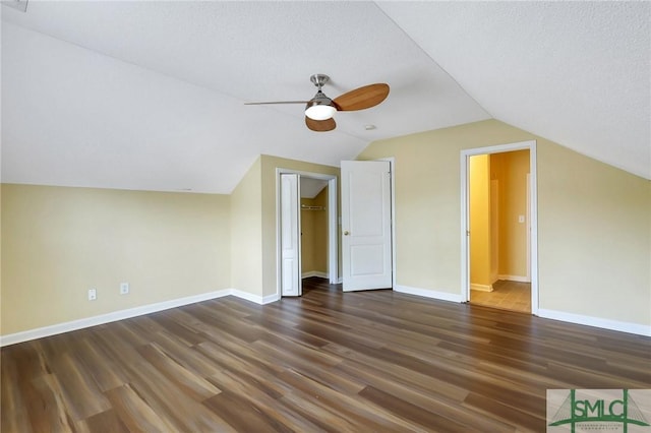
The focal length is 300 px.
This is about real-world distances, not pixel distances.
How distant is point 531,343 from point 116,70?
4420 mm

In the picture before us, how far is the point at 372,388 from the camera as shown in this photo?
83.7 inches

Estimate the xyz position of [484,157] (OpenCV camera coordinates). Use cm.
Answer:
(255, -95, 474)

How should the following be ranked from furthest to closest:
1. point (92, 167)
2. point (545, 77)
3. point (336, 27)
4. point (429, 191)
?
point (429, 191) > point (92, 167) > point (336, 27) > point (545, 77)

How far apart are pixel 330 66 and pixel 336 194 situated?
2.98m

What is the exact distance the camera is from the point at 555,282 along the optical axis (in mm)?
3438

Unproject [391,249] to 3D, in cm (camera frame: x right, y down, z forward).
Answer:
(107, 54, 485)

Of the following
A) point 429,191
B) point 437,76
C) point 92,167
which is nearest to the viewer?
point 437,76

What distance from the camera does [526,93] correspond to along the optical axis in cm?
205

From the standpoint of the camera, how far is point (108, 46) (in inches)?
85.6

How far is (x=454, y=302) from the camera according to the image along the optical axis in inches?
162

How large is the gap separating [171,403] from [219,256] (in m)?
2.76

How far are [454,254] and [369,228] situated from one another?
1319 millimetres

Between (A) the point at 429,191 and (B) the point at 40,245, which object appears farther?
(A) the point at 429,191

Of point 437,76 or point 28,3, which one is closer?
point 28,3

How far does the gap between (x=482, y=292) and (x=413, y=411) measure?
339 centimetres

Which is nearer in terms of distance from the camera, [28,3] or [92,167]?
[28,3]

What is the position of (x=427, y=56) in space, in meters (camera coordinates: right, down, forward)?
(0.79, -1.24, 2.30)

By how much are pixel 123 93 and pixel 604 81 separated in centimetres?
336

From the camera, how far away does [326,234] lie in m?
5.85

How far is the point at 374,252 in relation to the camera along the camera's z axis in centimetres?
484

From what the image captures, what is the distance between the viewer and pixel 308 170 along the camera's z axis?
15.9 ft

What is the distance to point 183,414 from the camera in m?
1.89
